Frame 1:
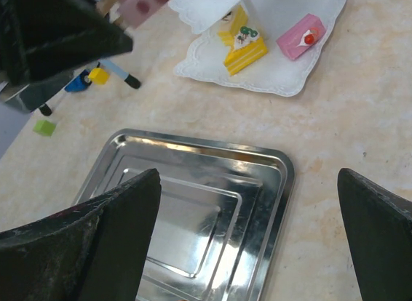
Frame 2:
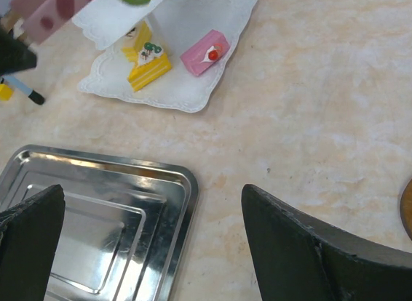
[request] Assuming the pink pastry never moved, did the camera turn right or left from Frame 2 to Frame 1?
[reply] left
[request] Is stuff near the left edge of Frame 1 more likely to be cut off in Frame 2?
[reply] yes
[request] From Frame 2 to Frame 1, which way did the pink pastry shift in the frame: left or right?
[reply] right
